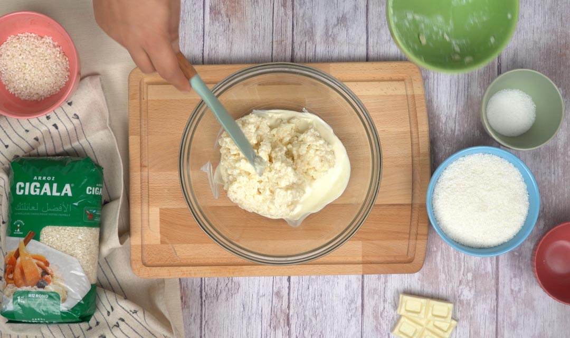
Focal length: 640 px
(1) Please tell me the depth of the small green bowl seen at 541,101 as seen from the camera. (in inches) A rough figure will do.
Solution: ~29 in.
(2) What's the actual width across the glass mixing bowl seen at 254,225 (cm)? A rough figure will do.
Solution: ~23 cm.
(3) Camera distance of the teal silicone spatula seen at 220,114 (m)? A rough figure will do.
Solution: ~0.61 m.
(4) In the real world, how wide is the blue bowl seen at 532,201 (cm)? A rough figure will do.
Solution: ~13 cm.
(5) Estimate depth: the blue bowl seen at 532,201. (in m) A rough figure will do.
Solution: ~0.72 m.
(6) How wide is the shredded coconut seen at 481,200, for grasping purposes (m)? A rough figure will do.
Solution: ~0.11 m.
